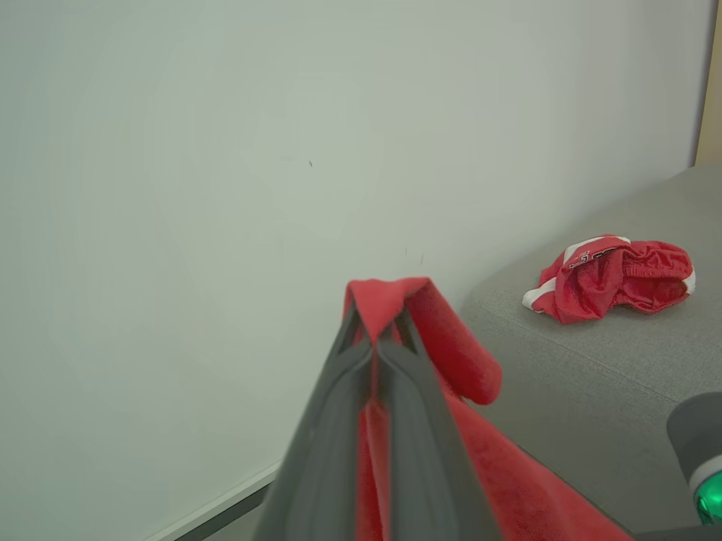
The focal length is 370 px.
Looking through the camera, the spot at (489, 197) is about 81.7 cm away.
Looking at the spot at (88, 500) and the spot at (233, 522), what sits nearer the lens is the spot at (88, 500).
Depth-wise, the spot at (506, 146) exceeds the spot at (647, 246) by 30.6 cm.
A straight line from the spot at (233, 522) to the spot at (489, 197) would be 85.0 cm long.
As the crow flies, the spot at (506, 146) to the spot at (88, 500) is 100.5 cm.
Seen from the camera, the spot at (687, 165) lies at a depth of 133.6 cm.
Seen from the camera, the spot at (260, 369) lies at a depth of 63.7 cm.
